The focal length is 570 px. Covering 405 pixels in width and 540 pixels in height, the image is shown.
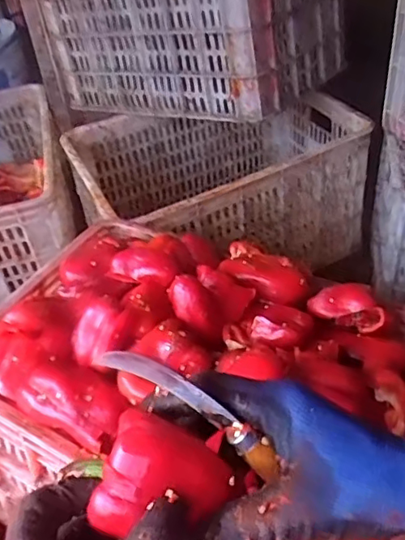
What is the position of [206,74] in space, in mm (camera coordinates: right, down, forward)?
(8, -344, 988)

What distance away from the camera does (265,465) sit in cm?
32.4

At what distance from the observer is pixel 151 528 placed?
279 millimetres

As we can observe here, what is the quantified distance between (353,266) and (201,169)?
1.416 ft

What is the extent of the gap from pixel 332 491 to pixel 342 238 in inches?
38.05

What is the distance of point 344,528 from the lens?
28.9 cm

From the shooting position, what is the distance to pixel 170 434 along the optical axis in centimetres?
31.5

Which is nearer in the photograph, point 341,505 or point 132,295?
point 341,505

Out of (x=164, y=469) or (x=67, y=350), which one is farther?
(x=67, y=350)

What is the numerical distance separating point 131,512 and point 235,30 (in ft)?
2.644

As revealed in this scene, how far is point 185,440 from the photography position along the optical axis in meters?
0.318

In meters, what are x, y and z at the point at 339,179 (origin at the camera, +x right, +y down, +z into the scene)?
(0.268, -0.177, 1.094)

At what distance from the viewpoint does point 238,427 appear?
0.322 m

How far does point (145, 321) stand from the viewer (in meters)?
0.629

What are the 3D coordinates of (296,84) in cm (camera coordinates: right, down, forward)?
(17.4, -34.5, 103.9)

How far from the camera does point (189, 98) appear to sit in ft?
3.433

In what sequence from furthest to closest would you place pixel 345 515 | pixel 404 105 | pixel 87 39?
pixel 87 39, pixel 404 105, pixel 345 515

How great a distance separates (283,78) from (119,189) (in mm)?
467

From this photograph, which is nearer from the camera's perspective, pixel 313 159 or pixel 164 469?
pixel 164 469

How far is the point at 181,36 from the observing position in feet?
3.209

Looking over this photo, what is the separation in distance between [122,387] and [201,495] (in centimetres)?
27.5

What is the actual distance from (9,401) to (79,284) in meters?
0.182

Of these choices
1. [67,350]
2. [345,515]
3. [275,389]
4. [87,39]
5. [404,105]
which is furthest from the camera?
[87,39]
